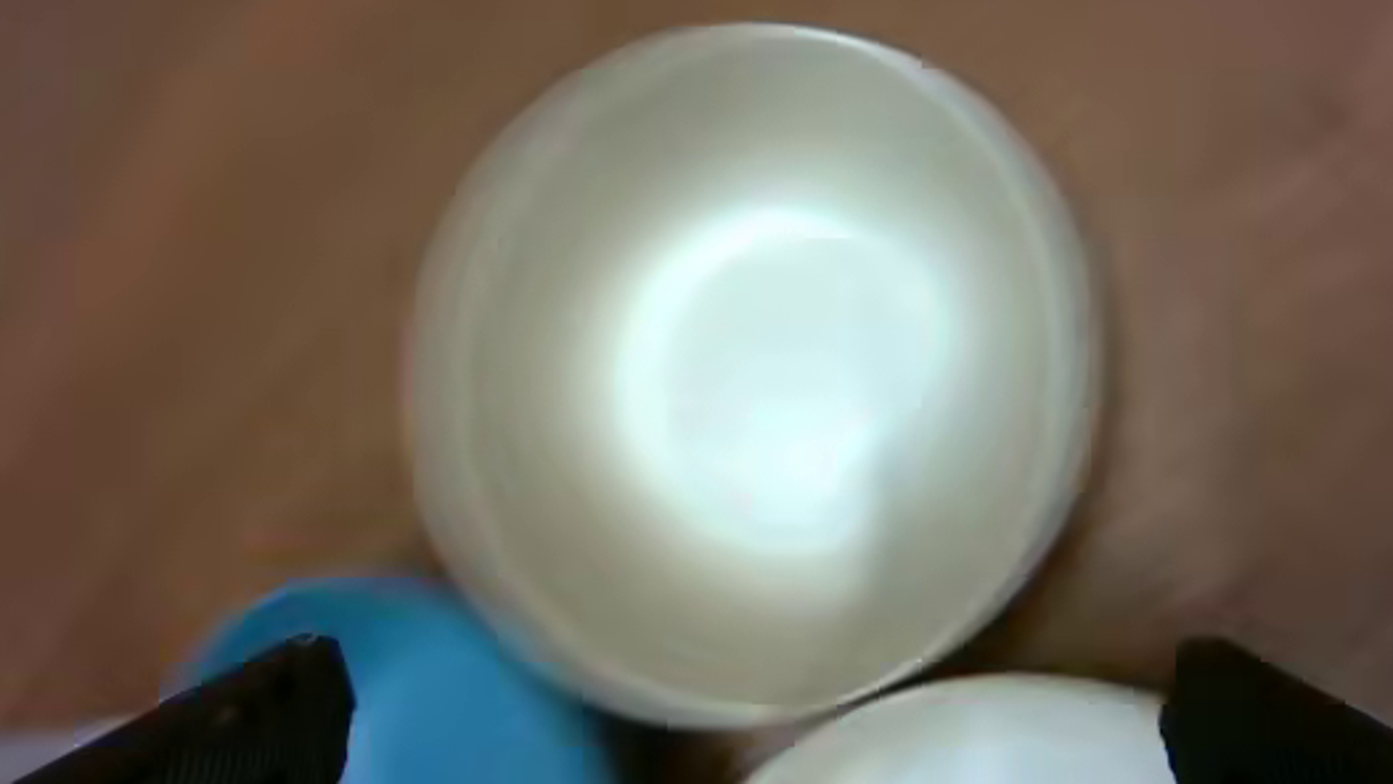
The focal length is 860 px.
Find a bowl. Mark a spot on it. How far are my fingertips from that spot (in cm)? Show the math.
Where the fingertips would meet: pixel (742, 688), depth ≈ 9.5 cm
Bowl: pixel (748, 401), depth ≈ 27.2 cm
Forward = object depth - fingertip depth = 27.2 - 9.5 = 17.7 cm
Right of the fingertips ≈ 0.1 cm
Down from the fingertips ≈ -2.6 cm
Straight-line distance = sqrt(forward^2 + right^2 + down^2) = sqrt(17.7^2 + 0.1^2 + (-2.6)^2) = 17.9 cm
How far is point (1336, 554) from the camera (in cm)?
21.3
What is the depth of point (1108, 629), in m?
0.229
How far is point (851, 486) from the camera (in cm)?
25.7
